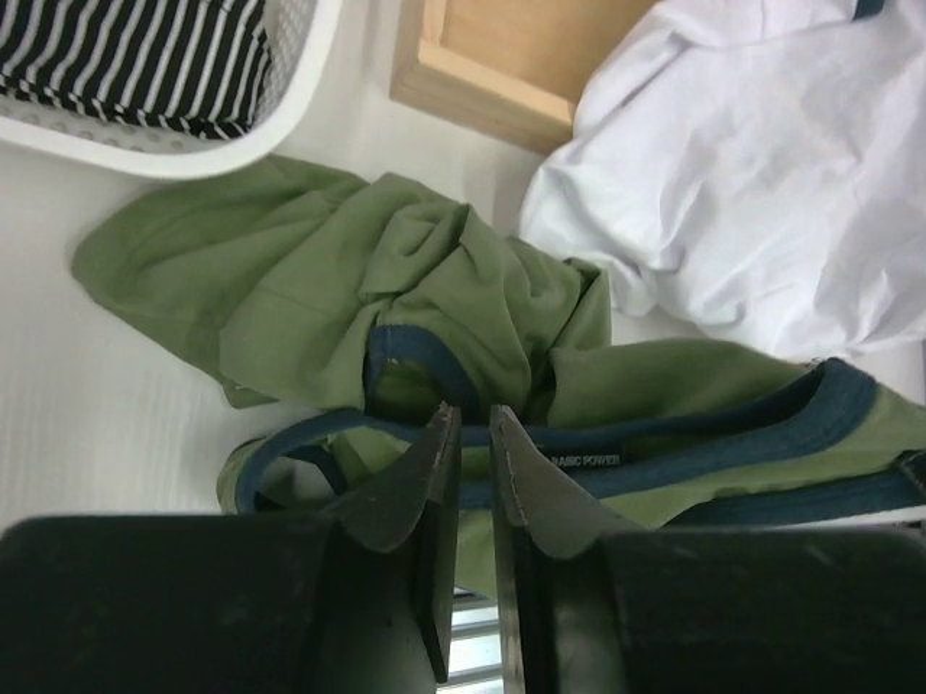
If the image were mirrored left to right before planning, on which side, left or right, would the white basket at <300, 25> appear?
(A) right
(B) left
A
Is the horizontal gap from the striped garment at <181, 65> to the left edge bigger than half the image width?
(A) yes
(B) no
B
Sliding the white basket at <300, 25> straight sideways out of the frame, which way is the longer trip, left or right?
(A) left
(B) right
B
